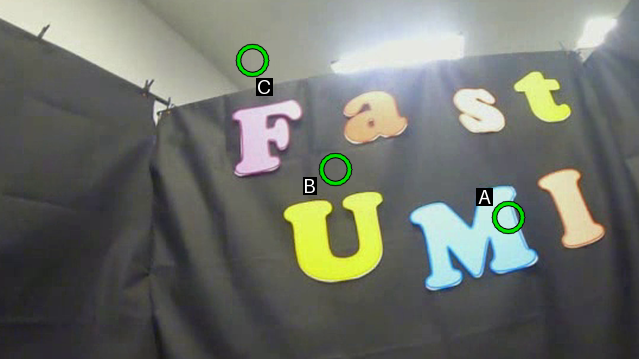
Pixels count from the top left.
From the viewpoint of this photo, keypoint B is 1.31 m away.
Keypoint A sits 1.08 m from the camera.
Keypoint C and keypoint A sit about 2.35 m from each other.
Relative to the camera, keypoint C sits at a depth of 2.80 m.
